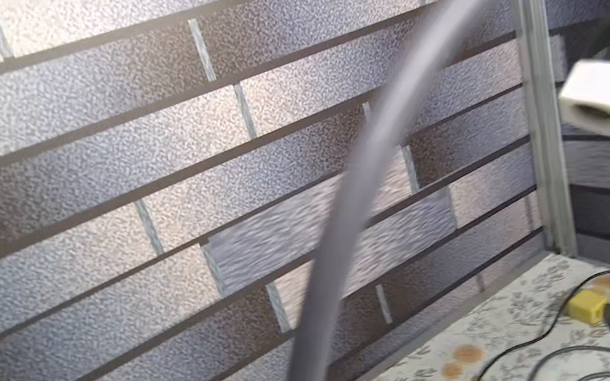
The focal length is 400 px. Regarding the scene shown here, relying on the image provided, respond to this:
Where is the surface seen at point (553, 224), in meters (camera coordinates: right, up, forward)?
(0.480, -0.066, 0.819)

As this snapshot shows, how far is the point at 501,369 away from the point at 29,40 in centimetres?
70.3

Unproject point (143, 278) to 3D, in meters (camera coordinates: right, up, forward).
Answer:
(-0.208, -0.107, 0.498)

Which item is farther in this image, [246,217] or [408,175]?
[408,175]

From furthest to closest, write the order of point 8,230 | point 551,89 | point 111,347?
point 551,89, point 111,347, point 8,230

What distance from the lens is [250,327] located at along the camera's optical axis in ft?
1.87

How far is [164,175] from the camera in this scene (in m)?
0.50

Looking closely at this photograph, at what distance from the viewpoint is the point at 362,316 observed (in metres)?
0.66

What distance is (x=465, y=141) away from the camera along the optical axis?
0.72 m

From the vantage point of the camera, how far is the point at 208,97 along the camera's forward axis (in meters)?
0.52

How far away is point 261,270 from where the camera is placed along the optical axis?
0.57m

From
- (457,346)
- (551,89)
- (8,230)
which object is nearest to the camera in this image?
(8,230)

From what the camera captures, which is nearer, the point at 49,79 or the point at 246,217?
the point at 49,79

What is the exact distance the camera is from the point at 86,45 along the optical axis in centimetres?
44.9

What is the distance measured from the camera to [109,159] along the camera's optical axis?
0.47 metres

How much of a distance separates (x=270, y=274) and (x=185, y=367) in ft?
0.55

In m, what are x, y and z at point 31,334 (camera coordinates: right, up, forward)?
(-0.322, -0.159, 0.442)

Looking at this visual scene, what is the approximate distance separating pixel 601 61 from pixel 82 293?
0.52 m

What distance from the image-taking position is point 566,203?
80.1 cm

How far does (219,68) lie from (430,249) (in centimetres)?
45.2

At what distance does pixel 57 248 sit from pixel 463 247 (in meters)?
0.65

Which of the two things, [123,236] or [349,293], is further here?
[349,293]

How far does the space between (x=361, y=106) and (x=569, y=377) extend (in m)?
0.44
